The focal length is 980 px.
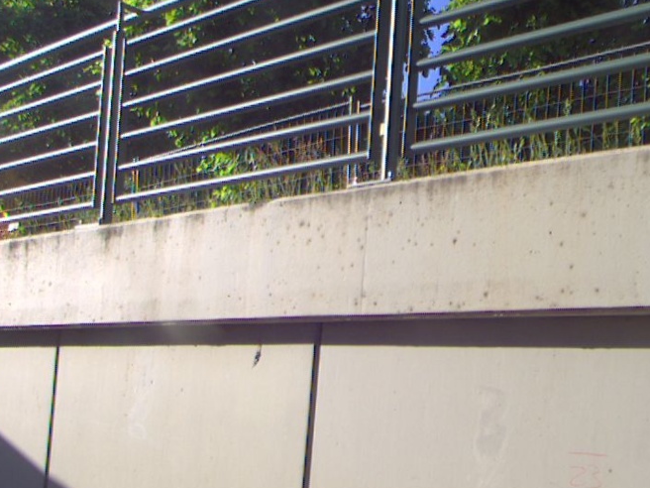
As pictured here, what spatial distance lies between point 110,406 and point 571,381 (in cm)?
262

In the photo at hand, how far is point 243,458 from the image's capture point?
13.7 feet

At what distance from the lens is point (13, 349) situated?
5.76 m

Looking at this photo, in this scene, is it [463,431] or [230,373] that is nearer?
[463,431]

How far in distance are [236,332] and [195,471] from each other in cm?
65

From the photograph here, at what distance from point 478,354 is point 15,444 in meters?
3.22

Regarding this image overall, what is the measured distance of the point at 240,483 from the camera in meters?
4.18

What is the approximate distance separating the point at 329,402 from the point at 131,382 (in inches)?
55.0

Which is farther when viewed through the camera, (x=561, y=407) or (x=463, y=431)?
(x=463, y=431)

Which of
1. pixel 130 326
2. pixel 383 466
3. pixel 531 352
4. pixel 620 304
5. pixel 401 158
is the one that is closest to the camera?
pixel 620 304

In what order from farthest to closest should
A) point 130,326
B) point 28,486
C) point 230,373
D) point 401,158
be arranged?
point 28,486
point 130,326
point 230,373
point 401,158

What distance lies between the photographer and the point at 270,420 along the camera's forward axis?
4125mm

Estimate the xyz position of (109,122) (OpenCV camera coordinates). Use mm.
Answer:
(-1149, -608, 5487)

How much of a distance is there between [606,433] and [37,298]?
3.47 meters

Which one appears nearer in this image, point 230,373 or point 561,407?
point 561,407

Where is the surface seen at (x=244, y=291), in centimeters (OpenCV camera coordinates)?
(-34, 20, 424)

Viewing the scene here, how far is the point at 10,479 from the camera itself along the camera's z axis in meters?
5.56

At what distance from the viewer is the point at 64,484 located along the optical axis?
5.16 metres

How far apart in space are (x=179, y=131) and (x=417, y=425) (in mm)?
2139

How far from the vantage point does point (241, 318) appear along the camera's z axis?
13.8 ft

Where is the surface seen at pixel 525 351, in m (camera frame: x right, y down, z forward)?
(0.69, 0.35, 3.30)

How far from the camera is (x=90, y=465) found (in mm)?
5008

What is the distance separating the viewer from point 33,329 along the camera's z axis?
5.42m
